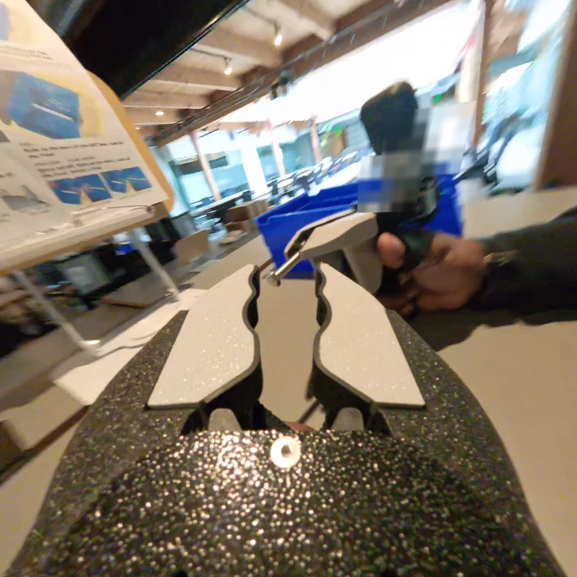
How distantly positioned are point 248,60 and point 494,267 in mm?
6328

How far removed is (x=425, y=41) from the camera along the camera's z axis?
457.2 centimetres

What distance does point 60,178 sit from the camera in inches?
12.37

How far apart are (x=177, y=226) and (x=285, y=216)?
2.46 meters

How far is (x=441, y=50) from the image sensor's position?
459.0 cm

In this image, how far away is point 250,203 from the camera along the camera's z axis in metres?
2.79

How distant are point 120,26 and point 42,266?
99.51 inches

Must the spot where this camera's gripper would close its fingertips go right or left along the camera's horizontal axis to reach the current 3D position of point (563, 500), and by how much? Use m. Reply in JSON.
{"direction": "right", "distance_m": 0.133}

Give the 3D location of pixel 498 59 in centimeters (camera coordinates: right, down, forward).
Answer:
(365.8, -398.8, 422.4)

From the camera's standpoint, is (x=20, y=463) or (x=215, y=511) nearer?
(x=215, y=511)

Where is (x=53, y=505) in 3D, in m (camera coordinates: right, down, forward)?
(-0.044, 0.041, 0.045)

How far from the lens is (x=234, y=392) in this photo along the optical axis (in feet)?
0.22

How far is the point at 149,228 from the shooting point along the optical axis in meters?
3.33

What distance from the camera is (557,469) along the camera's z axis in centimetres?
12.6

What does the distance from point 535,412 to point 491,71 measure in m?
6.67

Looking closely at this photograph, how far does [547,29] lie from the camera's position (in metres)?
3.74

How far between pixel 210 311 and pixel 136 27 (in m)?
3.74

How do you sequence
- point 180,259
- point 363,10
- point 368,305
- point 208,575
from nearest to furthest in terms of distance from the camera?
point 208,575 → point 368,305 → point 180,259 → point 363,10

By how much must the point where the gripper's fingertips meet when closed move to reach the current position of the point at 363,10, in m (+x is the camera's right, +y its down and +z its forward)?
(1.397, -5.151, 4.348)

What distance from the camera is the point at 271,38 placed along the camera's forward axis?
474.4 centimetres

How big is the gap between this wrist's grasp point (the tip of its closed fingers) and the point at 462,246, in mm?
164

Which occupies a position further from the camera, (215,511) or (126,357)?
(126,357)

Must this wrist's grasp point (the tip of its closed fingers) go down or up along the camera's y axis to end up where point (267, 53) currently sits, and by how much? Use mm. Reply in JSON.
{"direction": "up", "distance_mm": 4770}

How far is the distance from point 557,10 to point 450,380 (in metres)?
6.73

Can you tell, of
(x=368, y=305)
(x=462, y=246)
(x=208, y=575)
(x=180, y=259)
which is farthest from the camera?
(x=180, y=259)

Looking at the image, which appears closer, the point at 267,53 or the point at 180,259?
the point at 180,259

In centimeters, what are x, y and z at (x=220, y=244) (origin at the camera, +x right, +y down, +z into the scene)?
(-71.0, -45.8, 253.5)
